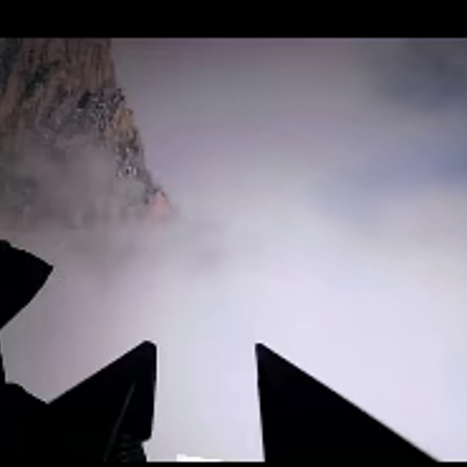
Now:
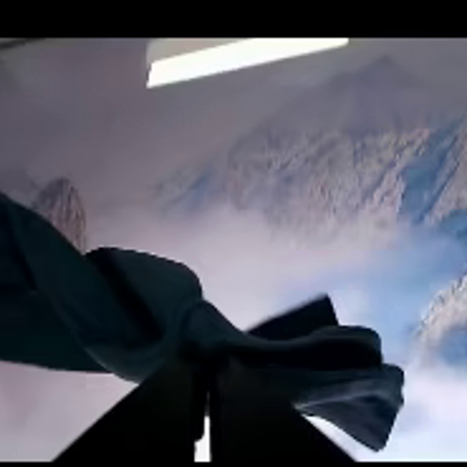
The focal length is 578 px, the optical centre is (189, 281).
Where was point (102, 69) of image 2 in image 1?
out of view
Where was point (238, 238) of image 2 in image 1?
[155, 76]
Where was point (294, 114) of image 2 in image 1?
out of view
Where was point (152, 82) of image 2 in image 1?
out of view
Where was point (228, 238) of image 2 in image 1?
[141, 76]
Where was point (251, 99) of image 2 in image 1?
out of view
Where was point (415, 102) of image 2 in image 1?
out of view
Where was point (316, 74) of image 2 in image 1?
out of view
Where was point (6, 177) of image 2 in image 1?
out of view
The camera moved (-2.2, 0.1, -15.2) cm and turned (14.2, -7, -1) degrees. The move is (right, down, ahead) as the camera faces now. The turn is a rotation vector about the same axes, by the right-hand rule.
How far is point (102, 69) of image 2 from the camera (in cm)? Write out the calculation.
In image 1: out of view, so can't triangulate
Depth by eye ≈ 95.9 cm
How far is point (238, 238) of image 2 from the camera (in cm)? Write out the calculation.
In image 1: (155, 76)
Lens distortion: small
With the camera's turn undone = (155, 76) rotated by (-14.2, 7, 1) degrees = (228, 227)
Disparity in y = 227 - 238 = -11 px
Pixels from centre = 227 - 281 = -54 px
Depth = (focal length · move down - pixels from centre · move ahead) / disparity = (578 · 0.1 - (-54) · (-15.2)) / (-11) = (57.8 - 820.8) / (-11) = -763 / (-11) = 69.4 cm
